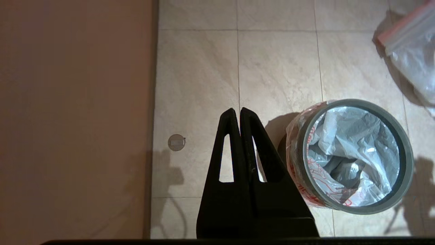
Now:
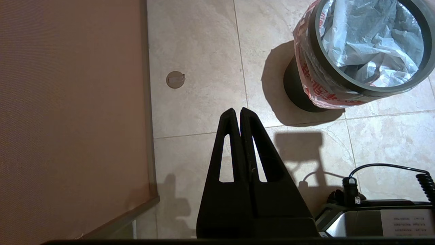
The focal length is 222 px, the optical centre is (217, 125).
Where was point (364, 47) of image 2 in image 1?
[349, 147]
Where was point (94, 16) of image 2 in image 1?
[107, 121]
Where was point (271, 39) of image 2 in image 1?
[270, 111]
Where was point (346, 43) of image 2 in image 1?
[335, 136]
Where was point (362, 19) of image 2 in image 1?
[351, 124]
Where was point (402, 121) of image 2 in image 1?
hidden
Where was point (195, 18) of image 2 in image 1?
[200, 83]
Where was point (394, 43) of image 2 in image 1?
[376, 153]
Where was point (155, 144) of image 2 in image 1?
[153, 202]
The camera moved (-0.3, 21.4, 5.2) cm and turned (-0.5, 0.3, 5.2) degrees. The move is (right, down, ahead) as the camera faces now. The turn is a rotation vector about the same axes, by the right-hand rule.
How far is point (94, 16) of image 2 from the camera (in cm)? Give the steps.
Same point in image 1: (107, 121)
Lens distortion: small
Corrected for the turn = (107, 121) rotated by (0.5, -0.3, -5.2) degrees = (106, 129)
Shift in y = 129 − 16 = 113 px
Pixels from centre = 129 − 125 = 4 px
Depth = (focal length × move down − pixels from centre × move ahead) ÷ shift = (222 × 21.4 − 4 × 5.2) ÷ 113 = (4750.8 − 20.8) ÷ 113 = 4730 ÷ 113 = 41.9 cm
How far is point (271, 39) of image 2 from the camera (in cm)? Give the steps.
Same point in image 1: (270, 111)
Lens distortion: small
Corrected for the turn = (270, 111) rotated by (0.5, -0.3, -5.2) degrees = (267, 104)
Shift in y = 104 − 39 = 65 px
Pixels from centre = 104 − 125 = -21 px
Depth = (focal length × move down − pixels from centre × move ahead) ÷ shift = (222 × 21.4 − (-21) × 5.2) ÷ 65 = (4750.8 − (-109.2)) ÷ 65 = 4860 ÷ 65 = 74.8 cm
